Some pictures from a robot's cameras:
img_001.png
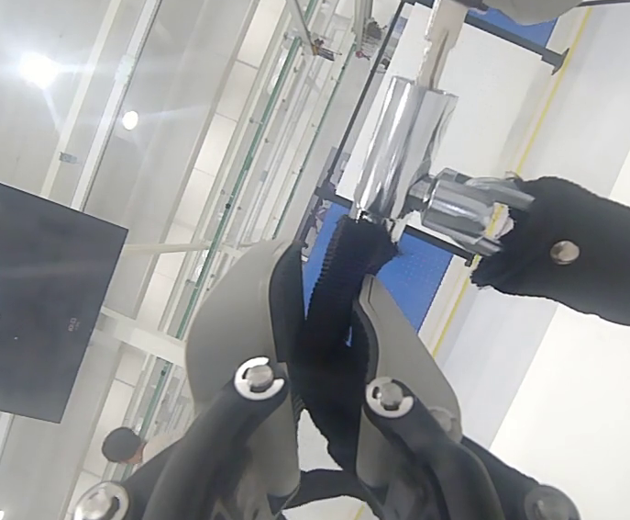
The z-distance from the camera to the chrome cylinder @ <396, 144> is 0.4 feet.
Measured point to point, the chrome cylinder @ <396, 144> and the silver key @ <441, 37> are 0.1 feet apart.
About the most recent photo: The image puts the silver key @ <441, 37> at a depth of 0.4 feet.
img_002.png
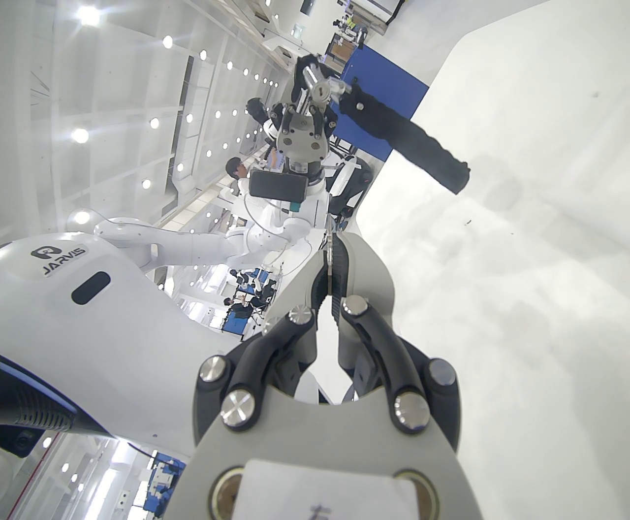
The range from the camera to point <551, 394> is 0.6 feet.
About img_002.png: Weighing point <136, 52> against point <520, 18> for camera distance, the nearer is point <520, 18>.
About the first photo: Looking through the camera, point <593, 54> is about 8.4 feet away.
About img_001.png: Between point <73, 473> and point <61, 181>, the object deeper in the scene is point <73, 473>.
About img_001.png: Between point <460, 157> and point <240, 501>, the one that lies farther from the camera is point <460, 157>.
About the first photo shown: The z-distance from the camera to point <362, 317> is 0.4 feet.
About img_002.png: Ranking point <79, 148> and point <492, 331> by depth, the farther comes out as point <79, 148>.
